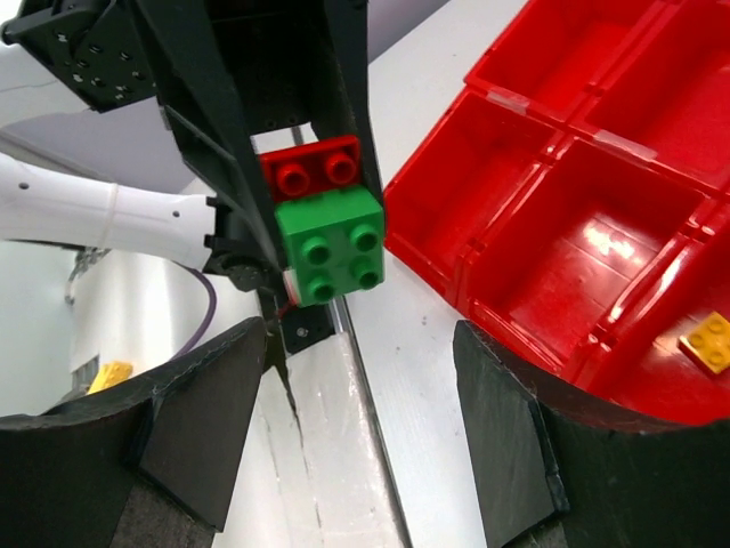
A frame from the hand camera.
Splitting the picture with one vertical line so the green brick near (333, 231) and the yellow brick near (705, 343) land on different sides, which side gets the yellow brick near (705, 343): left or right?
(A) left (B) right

(B)

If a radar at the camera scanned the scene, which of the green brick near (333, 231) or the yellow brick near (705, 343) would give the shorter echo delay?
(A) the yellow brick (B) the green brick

(B)

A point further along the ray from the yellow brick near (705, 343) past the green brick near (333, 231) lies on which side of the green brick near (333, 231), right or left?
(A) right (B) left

(B)

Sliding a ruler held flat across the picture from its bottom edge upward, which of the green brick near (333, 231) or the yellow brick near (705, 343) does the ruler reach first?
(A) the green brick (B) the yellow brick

(B)

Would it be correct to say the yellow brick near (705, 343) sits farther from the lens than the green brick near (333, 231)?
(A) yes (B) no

(A)

